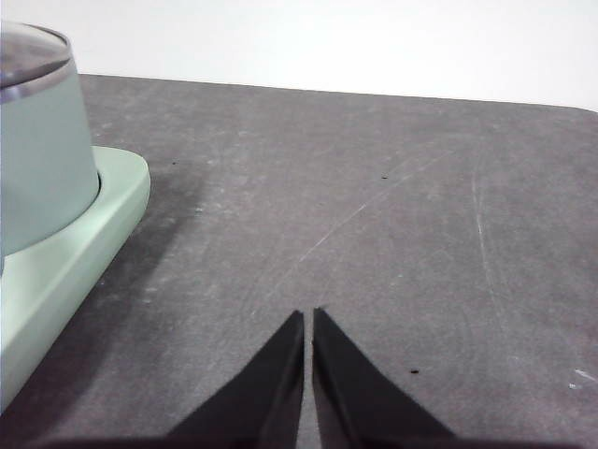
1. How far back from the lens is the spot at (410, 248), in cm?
34.8 cm
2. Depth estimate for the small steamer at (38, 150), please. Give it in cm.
22.5 cm
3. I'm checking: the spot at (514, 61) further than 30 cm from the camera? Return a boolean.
true
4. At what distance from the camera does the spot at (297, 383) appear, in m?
0.102 m
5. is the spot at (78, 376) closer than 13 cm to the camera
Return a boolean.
false
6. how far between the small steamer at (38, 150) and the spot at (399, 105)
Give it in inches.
21.0 in
